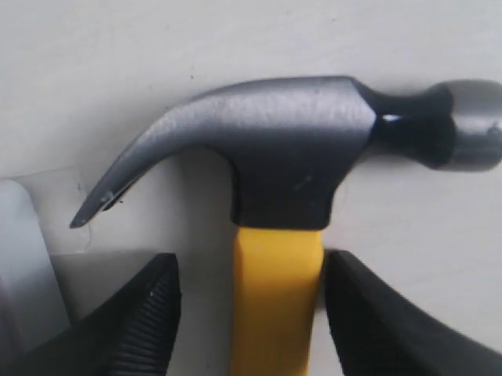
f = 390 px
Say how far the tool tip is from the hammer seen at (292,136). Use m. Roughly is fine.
0.05 m

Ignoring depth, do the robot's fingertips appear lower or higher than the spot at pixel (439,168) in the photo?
lower

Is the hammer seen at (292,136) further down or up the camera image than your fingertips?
up

